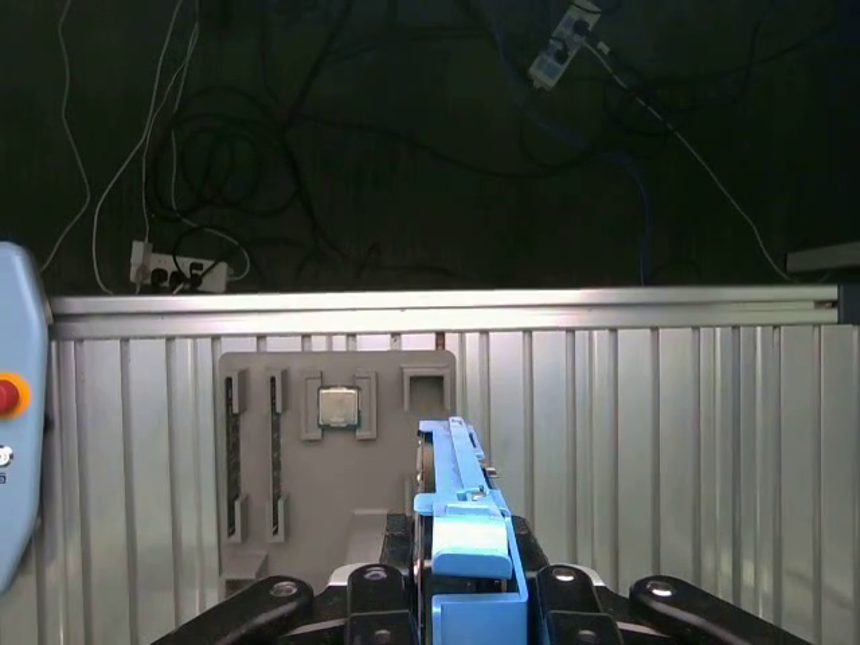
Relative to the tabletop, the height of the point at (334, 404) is 2.1 centimetres.
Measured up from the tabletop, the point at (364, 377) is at 1.9 centimetres.
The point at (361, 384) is 1.9 centimetres above the tabletop.
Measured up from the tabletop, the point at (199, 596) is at 0.0 centimetres.
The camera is 47.9 centimetres above the tabletop.
